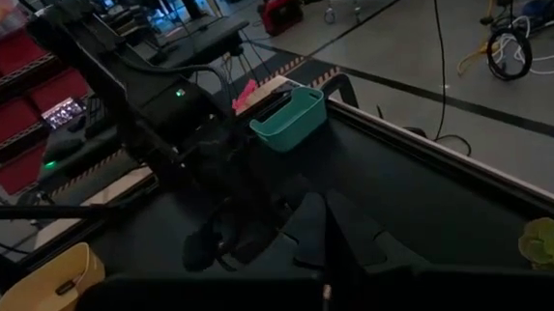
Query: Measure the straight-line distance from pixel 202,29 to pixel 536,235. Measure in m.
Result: 1.12 metres
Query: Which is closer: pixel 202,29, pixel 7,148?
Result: Pixel 202,29
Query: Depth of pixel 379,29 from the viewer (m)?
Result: 2.89 metres
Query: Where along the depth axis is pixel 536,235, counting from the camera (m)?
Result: 0.27 metres
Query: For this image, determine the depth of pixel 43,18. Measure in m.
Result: 0.37 metres
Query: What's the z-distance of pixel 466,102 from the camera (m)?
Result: 1.74 metres
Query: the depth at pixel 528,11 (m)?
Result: 2.07 metres
